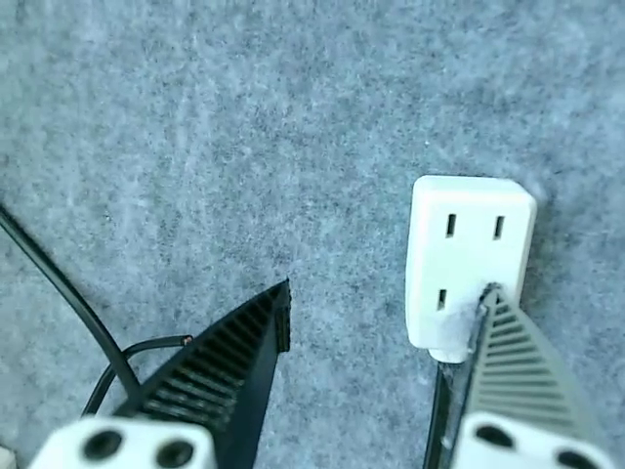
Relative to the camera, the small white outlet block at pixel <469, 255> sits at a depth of 12.0 centimeters.
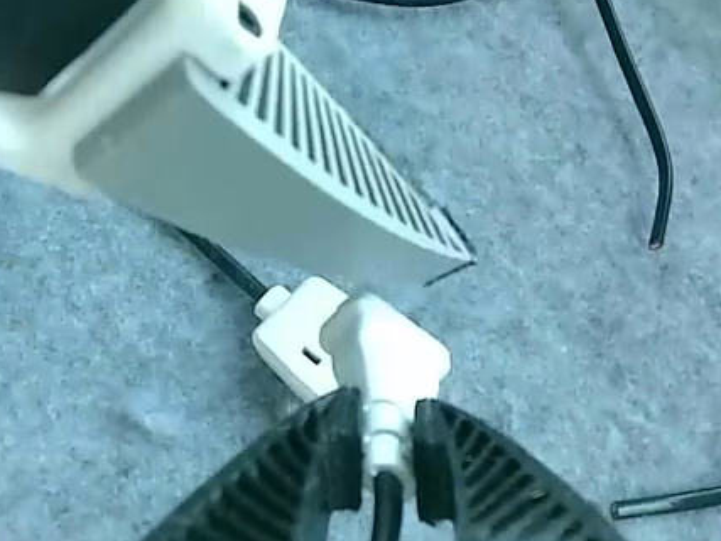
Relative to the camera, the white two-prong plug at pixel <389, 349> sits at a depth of 13.8 centimeters.
